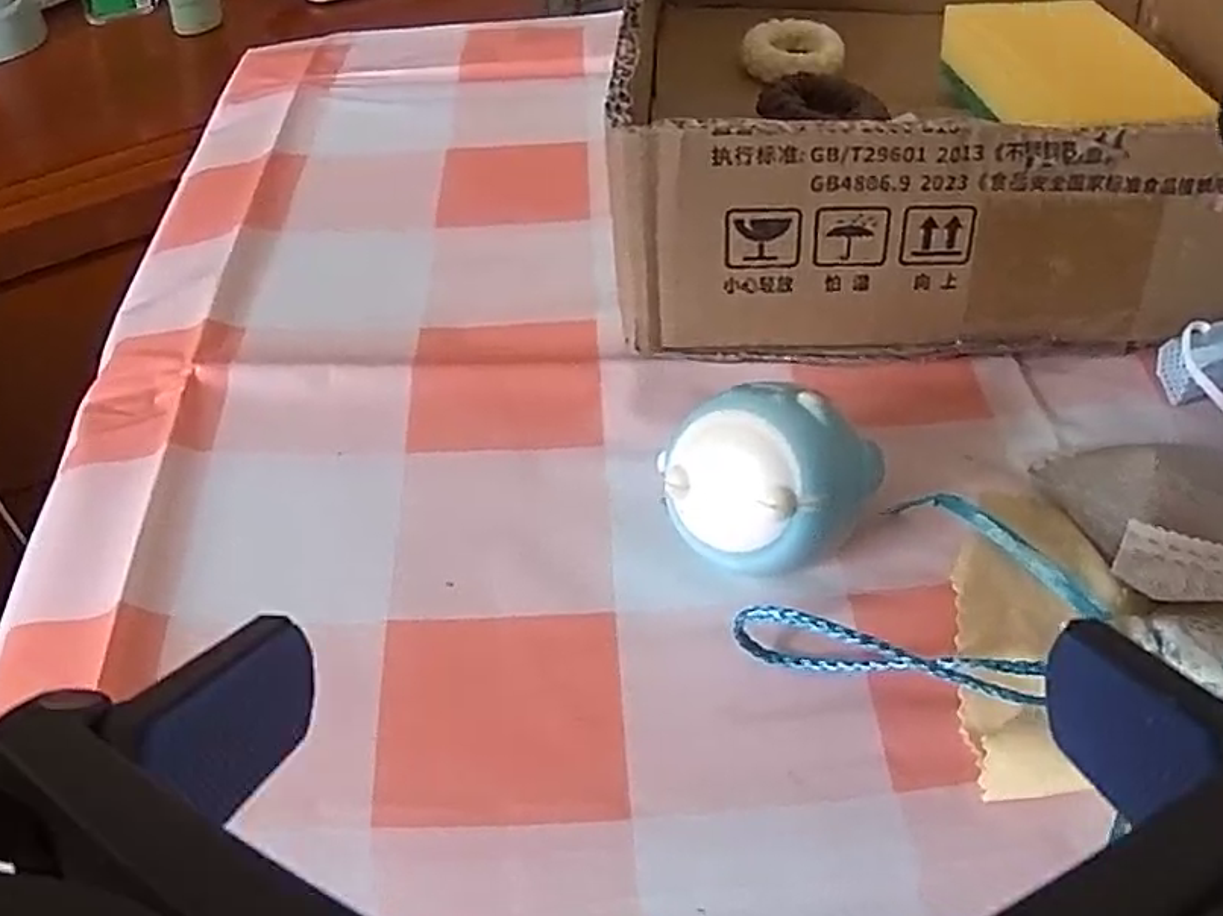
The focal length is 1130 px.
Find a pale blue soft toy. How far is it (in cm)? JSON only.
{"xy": [765, 481], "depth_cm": 24.6}
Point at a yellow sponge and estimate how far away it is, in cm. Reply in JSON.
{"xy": [1052, 64], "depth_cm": 38.3}
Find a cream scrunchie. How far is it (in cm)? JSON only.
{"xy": [782, 37], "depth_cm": 45.6}
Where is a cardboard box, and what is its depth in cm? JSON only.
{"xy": [924, 235], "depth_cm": 30.5}
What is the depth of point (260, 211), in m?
0.391
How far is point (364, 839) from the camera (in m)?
0.216
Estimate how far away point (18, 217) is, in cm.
52.8
